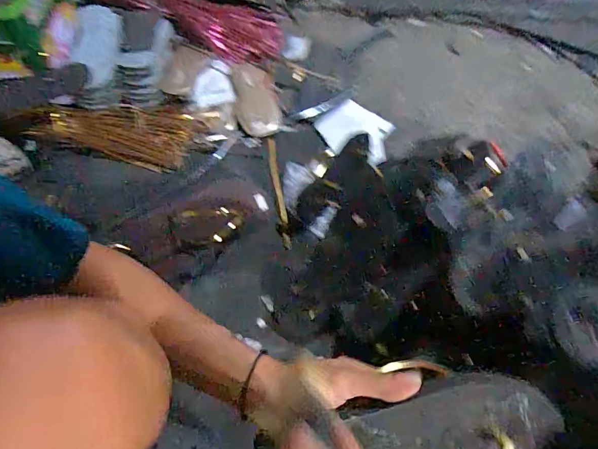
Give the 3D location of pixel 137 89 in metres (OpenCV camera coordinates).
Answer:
(-0.329, -0.276, 0.808)

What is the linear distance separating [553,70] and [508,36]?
0.141 meters

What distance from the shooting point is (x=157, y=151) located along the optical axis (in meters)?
0.786

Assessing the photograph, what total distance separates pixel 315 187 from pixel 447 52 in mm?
638

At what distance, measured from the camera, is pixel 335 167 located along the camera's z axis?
2.522ft

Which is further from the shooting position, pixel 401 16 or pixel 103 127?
pixel 401 16

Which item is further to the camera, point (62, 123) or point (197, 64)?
point (197, 64)

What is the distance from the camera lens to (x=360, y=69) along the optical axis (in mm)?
1066

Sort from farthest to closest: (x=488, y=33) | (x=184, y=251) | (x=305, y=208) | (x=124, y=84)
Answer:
(x=488, y=33) → (x=124, y=84) → (x=305, y=208) → (x=184, y=251)

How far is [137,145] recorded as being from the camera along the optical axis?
2.546ft

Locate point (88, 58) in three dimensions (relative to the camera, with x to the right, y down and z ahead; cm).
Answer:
(-41.2, -32.4, 77.3)

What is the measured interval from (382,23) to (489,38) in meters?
0.274

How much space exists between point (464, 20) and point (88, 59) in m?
0.939

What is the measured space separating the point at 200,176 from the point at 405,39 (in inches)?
27.57

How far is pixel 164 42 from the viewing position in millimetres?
874

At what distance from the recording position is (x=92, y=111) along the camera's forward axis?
2.513 feet

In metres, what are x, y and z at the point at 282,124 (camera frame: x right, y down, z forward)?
(-0.036, -0.220, 0.873)

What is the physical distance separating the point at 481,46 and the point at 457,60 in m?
0.063

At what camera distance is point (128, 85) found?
79.9 cm

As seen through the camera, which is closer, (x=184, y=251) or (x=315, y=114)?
(x=184, y=251)

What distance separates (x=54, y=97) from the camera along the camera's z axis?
2.429 ft

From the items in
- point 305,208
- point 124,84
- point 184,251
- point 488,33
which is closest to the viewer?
point 184,251

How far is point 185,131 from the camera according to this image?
0.812 metres
